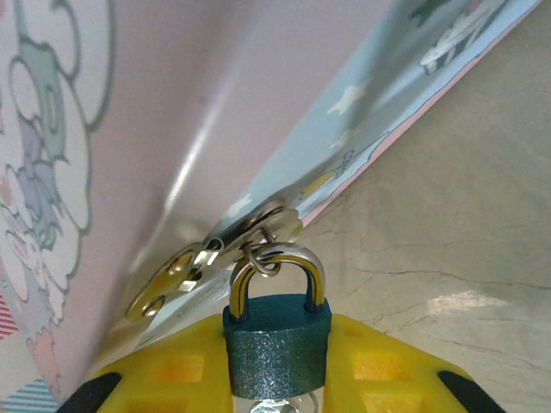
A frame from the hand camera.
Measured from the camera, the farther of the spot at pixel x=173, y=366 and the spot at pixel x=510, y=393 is the spot at pixel x=510, y=393.
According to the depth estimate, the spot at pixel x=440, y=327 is 0.108 metres from the camera.
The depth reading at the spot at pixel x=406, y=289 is 0.111 metres.
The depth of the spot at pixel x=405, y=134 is 0.095 metres.
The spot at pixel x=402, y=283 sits 0.111 metres from the camera.
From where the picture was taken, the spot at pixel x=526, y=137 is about 0.079 metres away.
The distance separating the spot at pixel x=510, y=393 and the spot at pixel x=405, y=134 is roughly 0.084 metres.
